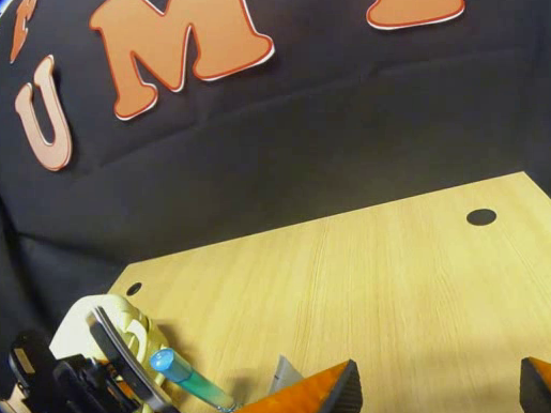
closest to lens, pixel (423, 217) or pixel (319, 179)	pixel (423, 217)
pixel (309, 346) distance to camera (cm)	43
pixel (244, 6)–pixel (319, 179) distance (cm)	39
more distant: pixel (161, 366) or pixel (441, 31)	pixel (441, 31)
